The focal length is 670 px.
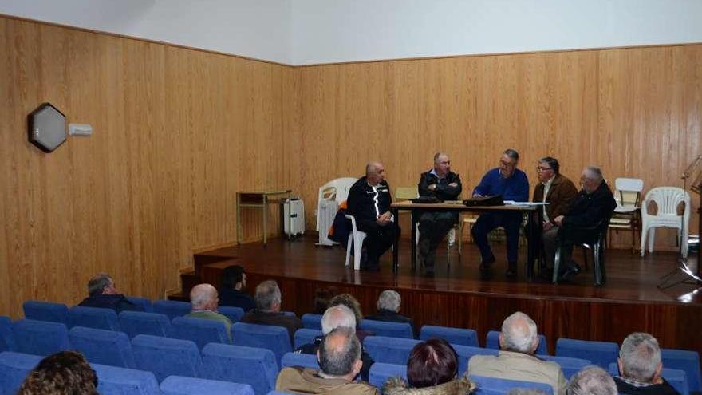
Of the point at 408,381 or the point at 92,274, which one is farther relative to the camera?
the point at 92,274

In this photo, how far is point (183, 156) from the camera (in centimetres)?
809

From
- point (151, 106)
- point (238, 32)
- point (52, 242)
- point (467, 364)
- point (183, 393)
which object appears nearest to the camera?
point (183, 393)

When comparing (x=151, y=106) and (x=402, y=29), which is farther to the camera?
(x=402, y=29)

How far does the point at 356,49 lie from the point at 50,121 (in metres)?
4.92

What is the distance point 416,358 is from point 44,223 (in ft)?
16.2

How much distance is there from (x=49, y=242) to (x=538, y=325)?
4561 millimetres

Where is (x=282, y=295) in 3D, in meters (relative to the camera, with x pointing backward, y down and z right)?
(-6.62, 0.98, -0.68)

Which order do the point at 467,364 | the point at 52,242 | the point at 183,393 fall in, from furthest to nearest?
the point at 52,242, the point at 467,364, the point at 183,393

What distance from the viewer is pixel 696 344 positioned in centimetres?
528

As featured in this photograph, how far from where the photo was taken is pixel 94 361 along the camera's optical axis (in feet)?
11.4

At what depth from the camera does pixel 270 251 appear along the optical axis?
841 centimetres

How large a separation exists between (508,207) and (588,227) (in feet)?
2.41

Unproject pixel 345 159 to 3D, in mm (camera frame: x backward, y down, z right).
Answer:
(-10102, -581, -79)

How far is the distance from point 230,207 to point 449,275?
360 cm

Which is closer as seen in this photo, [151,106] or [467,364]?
[467,364]

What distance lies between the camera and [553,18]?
8.78m

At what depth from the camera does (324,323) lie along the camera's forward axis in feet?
11.2

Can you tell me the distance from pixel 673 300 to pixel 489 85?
4.52m

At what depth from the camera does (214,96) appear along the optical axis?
8609 mm

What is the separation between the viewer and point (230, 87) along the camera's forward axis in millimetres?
8906

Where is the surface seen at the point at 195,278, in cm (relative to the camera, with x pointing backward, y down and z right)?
(-783, 96, -183)

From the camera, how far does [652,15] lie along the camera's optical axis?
8.33 meters
